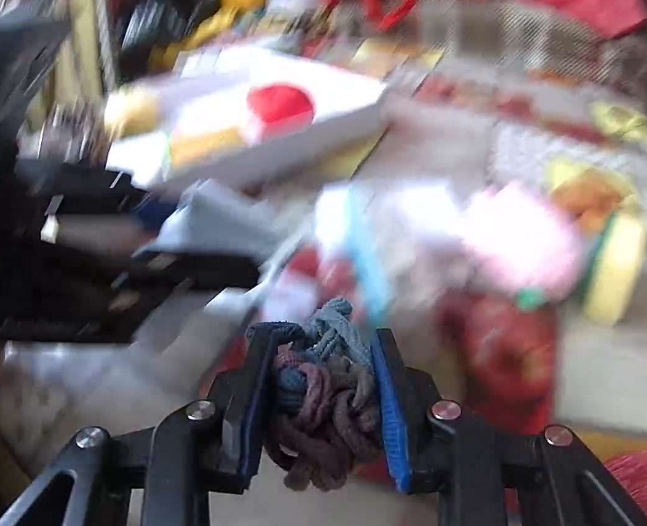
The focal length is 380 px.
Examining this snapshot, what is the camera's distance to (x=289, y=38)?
0.563 metres

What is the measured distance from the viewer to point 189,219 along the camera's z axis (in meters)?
0.157

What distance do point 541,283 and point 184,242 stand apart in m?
0.175

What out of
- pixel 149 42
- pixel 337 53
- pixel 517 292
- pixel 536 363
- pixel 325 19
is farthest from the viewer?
pixel 149 42

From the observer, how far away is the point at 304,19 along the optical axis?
2.749 ft

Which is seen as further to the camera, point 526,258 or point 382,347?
point 526,258

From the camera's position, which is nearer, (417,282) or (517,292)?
(417,282)

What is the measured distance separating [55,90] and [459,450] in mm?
1723

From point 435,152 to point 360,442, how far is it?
0.288 metres

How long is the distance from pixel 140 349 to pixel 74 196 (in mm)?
86

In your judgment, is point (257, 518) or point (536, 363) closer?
point (257, 518)

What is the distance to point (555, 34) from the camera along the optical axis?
538 mm

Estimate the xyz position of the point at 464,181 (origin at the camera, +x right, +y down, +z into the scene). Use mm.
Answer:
(114, -65, 288)

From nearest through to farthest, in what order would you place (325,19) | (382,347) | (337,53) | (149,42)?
(382,347), (337,53), (325,19), (149,42)

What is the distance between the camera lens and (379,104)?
0.325 m

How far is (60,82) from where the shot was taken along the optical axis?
111.0 cm

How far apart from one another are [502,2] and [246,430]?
0.838m

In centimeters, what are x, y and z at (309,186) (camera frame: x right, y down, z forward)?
(-1.1, -5.8, 28.6)

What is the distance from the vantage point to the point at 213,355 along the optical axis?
0.591 feet

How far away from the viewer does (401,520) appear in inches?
4.64

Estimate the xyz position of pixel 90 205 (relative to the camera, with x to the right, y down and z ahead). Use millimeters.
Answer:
(-109, -26, 153)

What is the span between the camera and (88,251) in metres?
0.115

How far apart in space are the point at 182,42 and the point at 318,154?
986mm
